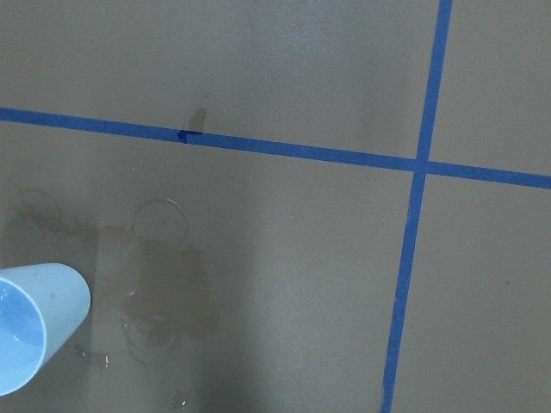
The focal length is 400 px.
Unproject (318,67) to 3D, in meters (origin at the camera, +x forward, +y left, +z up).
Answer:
(0.311, -0.034, 0.108)

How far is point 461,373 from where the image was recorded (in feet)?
1.08

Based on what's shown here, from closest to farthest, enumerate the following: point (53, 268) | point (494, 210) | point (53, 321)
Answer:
point (53, 321) → point (53, 268) → point (494, 210)

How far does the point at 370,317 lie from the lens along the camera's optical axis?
0.33 meters

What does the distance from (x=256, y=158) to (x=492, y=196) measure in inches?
7.51

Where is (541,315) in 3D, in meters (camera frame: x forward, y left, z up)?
(0.325, -0.218, -0.091)

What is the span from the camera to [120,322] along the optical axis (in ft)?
1.06

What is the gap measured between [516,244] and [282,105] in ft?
0.72

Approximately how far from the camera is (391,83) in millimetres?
312

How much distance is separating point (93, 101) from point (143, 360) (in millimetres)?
213

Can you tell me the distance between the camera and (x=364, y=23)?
1.012 feet

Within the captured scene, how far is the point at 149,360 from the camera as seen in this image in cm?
32.7

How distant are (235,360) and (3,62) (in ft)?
0.99

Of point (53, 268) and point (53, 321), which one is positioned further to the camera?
point (53, 268)

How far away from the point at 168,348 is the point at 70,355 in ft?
0.27

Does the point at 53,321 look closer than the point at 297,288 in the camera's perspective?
Yes

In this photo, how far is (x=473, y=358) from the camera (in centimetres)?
32.8

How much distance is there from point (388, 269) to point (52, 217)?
10.81 inches

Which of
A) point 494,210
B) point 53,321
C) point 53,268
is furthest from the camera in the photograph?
point 494,210

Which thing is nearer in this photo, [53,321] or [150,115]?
[53,321]

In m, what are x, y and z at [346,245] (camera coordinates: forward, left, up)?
(0.321, -0.057, -0.033)

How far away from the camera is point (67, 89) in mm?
311

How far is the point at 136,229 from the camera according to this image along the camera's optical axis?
31.9 cm
